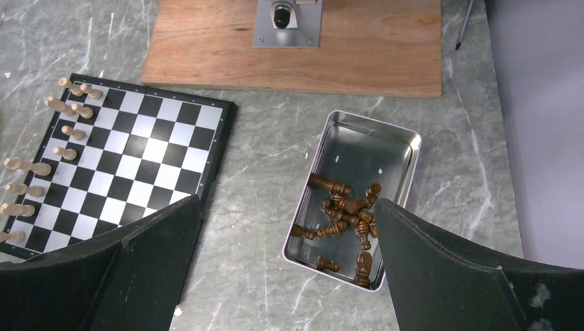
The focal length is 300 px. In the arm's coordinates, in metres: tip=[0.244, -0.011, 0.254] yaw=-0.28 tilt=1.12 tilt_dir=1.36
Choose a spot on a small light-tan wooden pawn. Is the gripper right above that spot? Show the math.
Small light-tan wooden pawn: pixel (67, 130)
Spot straight below the gripper: (320, 224)
Error right in the picture ≈ -0.352 m
Error up in the picture ≈ 0.129 m
Picture right, in the arm's axes = (cos(yaw), sin(yaw)) = (cos(-0.28), sin(-0.28)) = (0.961, -0.276)
Picture up, in the arm's axes = (-sin(yaw), cos(yaw)) = (0.276, 0.961)
Move = error right × picture right + error up × picture up = -0.352 × (0.961, -0.276) + 0.129 × (0.276, 0.961) = (-0.303, 0.221) m
Goal = tip + move = (0.244, -0.011) + (-0.303, 0.221) = (-0.059, 0.210) m
Distance to move = √((-0.303)² + 0.221²) = 0.375 m
Lined up (within 0.02 m)? 0.375 ≥ 0.02, so no
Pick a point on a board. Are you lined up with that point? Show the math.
Board: pixel (376, 58)
Spot straight below the gripper: (320, 224)
Error right in the picture ≈ 0.083 m
Error up in the picture ≈ 0.228 m
Picture right, in the arm's axes = (cos(yaw), sin(yaw)) = (cos(-0.28), sin(-0.28)) = (0.961, -0.276)
Picture up, in the arm's axes = (-sin(yaw), cos(yaw)) = (0.276, 0.961)
Move = error right × picture right + error up × picture up = 0.083 × (0.961, -0.276) + 0.228 × (0.276, 0.961) = (0.143, 0.196) m
Goal = tip + move = (0.244, -0.011) + (0.143, 0.196) = (0.387, 0.185) m
Distance to move = √(0.143² + 0.196²) = 0.243 m
Lined up (within 0.02 m)? 0.243 ≥ 0.02, so no
